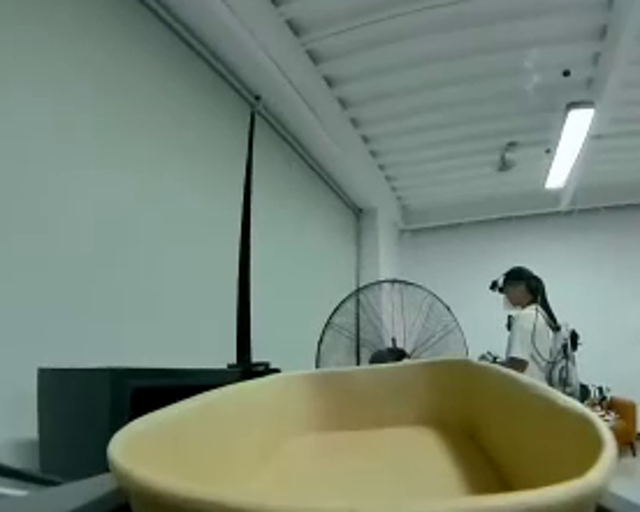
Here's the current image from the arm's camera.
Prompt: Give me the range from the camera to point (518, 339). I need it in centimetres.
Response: About 174.8 cm.

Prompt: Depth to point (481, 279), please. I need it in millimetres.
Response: About 3815 mm.

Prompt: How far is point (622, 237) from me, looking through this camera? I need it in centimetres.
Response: About 313.7 cm.

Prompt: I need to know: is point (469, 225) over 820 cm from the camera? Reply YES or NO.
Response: NO.

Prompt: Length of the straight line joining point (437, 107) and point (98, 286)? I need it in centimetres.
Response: About 255.8 cm.

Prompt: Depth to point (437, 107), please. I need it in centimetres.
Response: About 259.9 cm.

